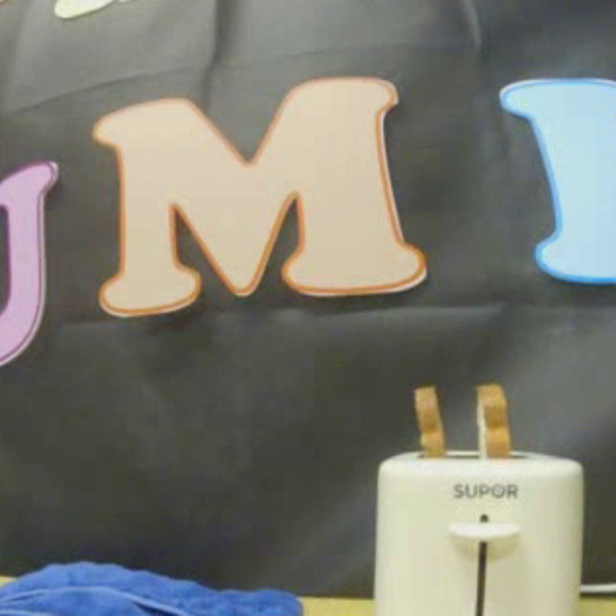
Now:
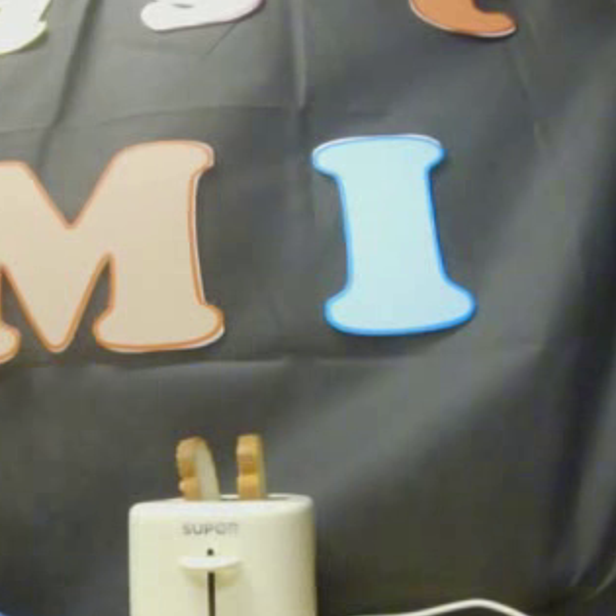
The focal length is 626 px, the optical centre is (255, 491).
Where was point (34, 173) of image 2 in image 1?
[200, 110]
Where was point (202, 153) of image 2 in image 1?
[384, 90]
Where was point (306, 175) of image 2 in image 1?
[496, 116]
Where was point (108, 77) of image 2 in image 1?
[263, 17]
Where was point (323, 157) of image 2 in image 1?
[512, 98]
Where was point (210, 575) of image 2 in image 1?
[482, 545]
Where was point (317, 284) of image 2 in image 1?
[523, 228]
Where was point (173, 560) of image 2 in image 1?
[440, 527]
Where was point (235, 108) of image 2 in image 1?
[409, 47]
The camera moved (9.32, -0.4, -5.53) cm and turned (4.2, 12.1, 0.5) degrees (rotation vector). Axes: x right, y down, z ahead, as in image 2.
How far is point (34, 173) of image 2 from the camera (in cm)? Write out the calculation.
Same point in image 1: (200, 110)
Lens distortion: too large to triangulate
Depth ≈ 78.4 cm
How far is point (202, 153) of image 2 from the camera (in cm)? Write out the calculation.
Same point in image 1: (384, 90)
Lens distortion: too large to triangulate
Depth ≈ 76.1 cm
